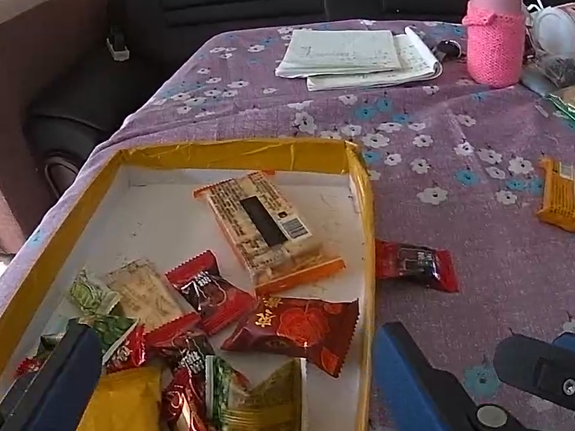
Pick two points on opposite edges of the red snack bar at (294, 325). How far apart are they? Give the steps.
Physical size ≈ 6.0 cm
Opposite edges: (249, 314), (351, 340)
Size in pixels = sqrt((351 - 249)^2 + (340 - 314)^2) = 105 px
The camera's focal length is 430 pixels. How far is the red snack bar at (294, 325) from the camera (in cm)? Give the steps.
Depth = focal length * physical size / size in pixels = 430 * 6.0 / 105 = 24.6 cm
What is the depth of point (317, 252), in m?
0.294
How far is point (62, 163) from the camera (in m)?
1.368
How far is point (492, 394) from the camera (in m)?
0.201
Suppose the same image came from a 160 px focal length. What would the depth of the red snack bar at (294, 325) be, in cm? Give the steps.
Depth = focal length * physical size / size in pixels = 160 * 6.0 / 105 = 9.1 cm
